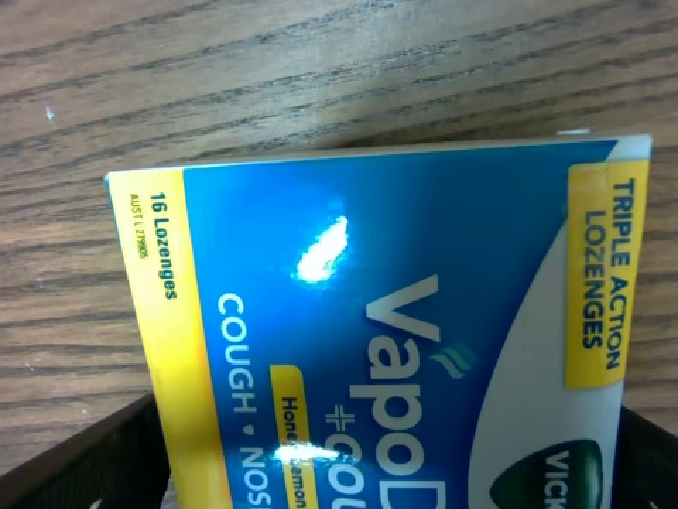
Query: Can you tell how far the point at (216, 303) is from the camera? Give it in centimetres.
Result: approximately 7.1 centimetres
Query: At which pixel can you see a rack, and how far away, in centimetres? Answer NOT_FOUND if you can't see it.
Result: NOT_FOUND
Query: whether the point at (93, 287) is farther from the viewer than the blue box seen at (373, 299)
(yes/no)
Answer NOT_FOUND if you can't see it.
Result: yes
